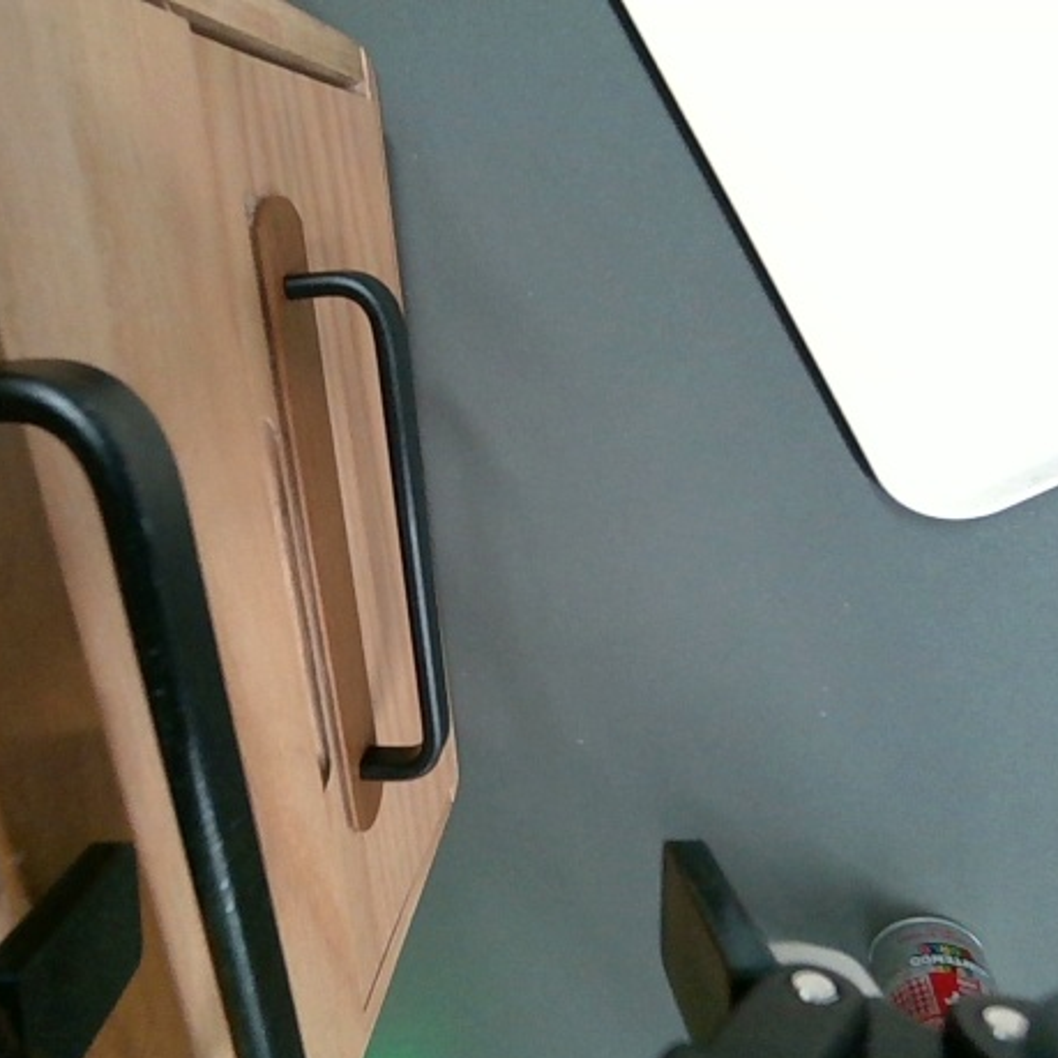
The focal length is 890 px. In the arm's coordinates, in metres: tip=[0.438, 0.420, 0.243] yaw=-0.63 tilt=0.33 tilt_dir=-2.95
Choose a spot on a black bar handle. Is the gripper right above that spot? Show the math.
Black bar handle: pixel (386, 761)
Where the gripper would land: (558, 465)
Error right in the picture ≈ -0.043 m
Error up in the picture ≈ -0.071 m
Picture right, in the arm's axes = (cos(yaw), sin(yaw)) = (cos(-0.63), sin(-0.63)) = (0.808, -0.589)
Picture up, in the arm's axes = (-sin(yaw), cos(yaw)) = (0.589, 0.808)
Move = error right · picture right + error up · picture up = -0.043 · (0.808, -0.589) + (-0.071) · (0.589, 0.808) = (-0.077, -0.032) m
Target = tip + move = (0.438, 0.420) + (-0.077, -0.032) = (0.361, 0.388) m
Length of the move = √((-0.077)² + (-0.032)²) = 0.083 m
Lined up (within 0.02 m)? 0.083 ≥ 0.02, so no
